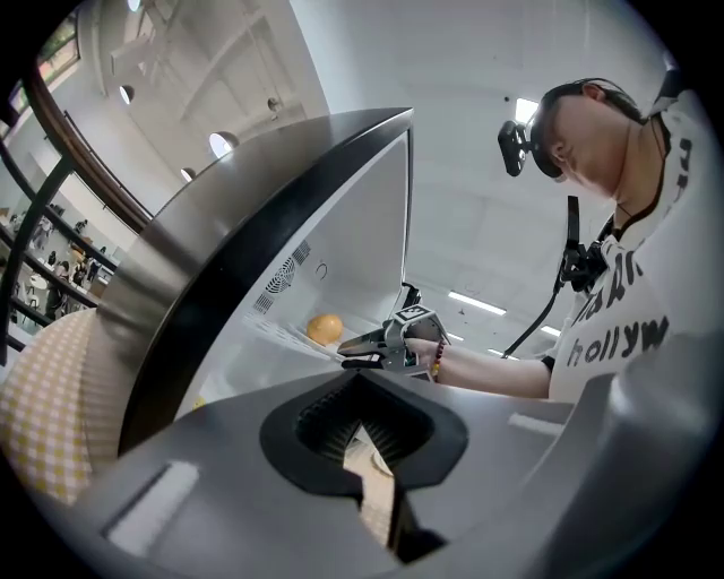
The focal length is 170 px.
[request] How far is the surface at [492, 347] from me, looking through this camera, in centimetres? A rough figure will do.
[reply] Relative to the camera, the surface at [492, 347] sits at a depth of 511 centimetres.
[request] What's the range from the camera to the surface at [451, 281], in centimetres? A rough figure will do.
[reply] The z-distance from the camera to the surface at [451, 281] is 384 centimetres.
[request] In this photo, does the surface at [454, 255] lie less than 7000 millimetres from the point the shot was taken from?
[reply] yes
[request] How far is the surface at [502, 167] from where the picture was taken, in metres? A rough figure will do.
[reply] The surface at [502, 167] has a depth from the camera of 1.56 metres.
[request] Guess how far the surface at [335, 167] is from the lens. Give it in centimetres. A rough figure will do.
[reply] The surface at [335, 167] sits 8 centimetres from the camera.
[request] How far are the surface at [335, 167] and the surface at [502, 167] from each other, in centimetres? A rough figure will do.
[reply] The surface at [335, 167] and the surface at [502, 167] sit about 281 centimetres from each other.
